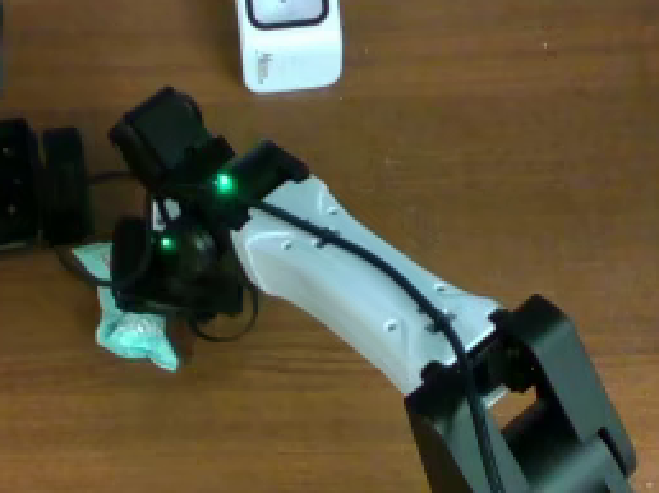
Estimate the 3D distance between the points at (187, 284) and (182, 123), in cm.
12.6
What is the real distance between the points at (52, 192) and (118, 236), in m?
0.242
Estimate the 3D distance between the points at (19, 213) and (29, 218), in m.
0.006
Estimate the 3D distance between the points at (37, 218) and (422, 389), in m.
0.212
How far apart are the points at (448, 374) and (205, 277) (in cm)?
30.3
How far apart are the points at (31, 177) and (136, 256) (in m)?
0.266
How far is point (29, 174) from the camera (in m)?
0.596
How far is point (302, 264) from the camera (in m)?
0.648
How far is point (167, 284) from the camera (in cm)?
84.7
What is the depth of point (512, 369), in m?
0.605
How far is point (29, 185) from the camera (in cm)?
59.5
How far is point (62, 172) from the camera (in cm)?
61.6
